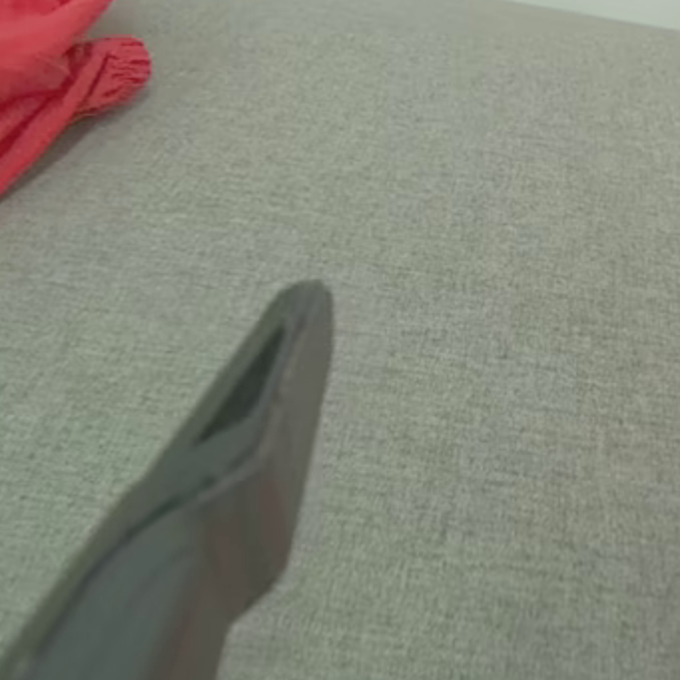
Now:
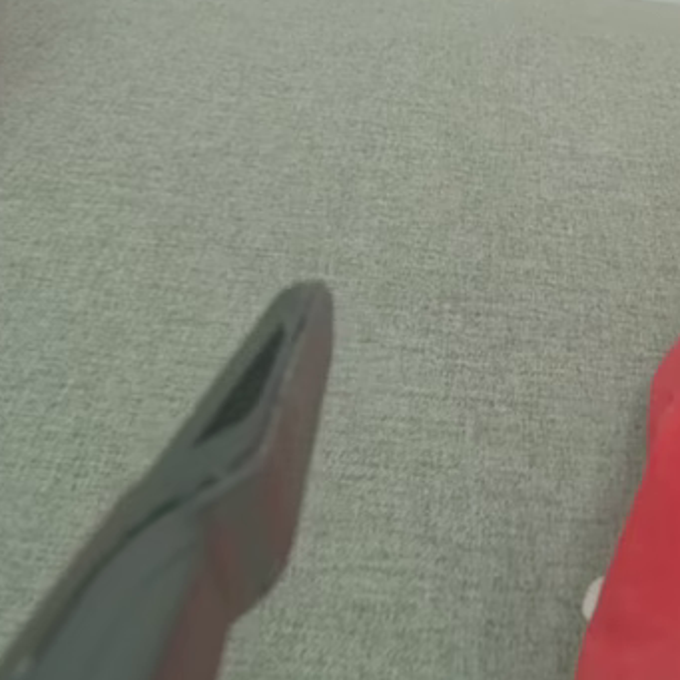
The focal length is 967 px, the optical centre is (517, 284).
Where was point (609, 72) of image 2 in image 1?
out of view
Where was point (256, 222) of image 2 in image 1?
[396, 243]
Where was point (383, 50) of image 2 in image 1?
[504, 85]
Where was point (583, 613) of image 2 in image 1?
out of view
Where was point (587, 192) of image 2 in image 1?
out of view
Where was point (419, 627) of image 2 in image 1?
[559, 625]
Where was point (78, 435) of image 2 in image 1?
hidden
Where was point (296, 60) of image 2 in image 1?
[424, 92]
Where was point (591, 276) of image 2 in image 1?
out of view
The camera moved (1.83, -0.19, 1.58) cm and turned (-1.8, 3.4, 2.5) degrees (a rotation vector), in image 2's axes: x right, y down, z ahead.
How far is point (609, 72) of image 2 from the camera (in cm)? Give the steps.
Match in image 1: out of view, so can't triangulate
Depth by eye ~ 36.9 cm
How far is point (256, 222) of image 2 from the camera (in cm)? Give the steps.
Match in image 1: (396, 243)
Lens distortion: small
Corrected for the turn = (396, 243) rotated by (1.8, -3.4, -2.5) degrees = (335, 219)
Shift in x = 335 - 256 = 79 px
Pixels from centre = 335 - 517 = -182 px
Depth = (focal length * move right - pixels from centre * move ahead) / shift = (967 * 1.83 - (-182) * 1.58) / 79 = (1769.61 - (-287.56)) / 79 = 2057.17 / 79 = 26.0 cm
